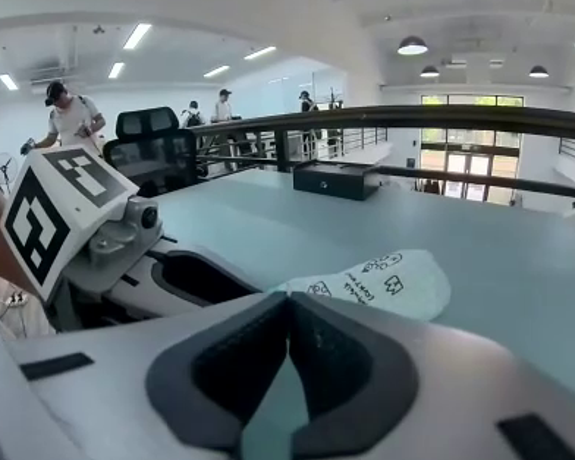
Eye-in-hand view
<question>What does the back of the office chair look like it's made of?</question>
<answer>Mesh</answer>
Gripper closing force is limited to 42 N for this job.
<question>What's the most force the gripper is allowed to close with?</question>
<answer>42 N</answer>
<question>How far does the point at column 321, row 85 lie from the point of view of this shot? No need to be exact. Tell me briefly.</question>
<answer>The distance from the camera to the point at column 321, row 85 is 15 ft.</answer>
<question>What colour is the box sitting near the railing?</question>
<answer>The box is black.</answer>
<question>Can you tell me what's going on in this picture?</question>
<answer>A gripper is held over a table with a pale, soft-looking item and a box on it, in a bright indoor space with several people in the background.</answer>
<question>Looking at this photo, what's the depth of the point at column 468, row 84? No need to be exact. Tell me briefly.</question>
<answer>The z-distance from the camera to the point at column 468, row 84 is 12 ft.</answer>
